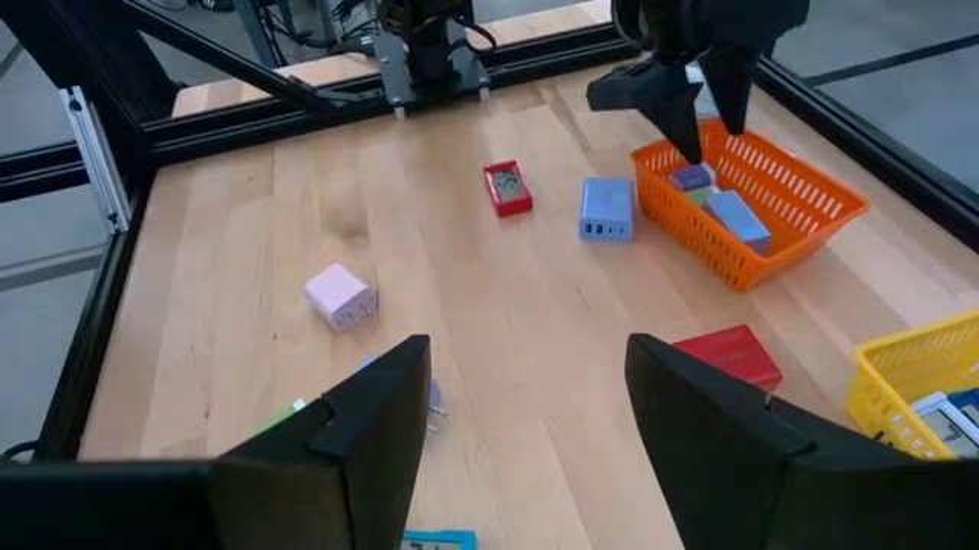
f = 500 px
If you stood in front of the camera facing into its lens, which hand would be on the side of the orange bin located at 800,200: left or right? -> left
Pick the item nearer the photo's right edge: the red clock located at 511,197 or the red block located at 728,349? -> the red block
Left or right: which direction should I push the orange bin located at 800,200 to close its gap with the photo's centre line? -> left
From the camera's view, is it untrue that the red clock is not to the right of the red block located at 728,349? -> no
If the gripper moved sideways into the blue block located at 603,219, which side of the gripper, right or left, would lead into the contact, as the camera sees it? -> right
Suppose the image is mirrored top-to-bottom; is the red block located at 728,349 then positioned higher in it than the blue block located at 603,219? -> yes
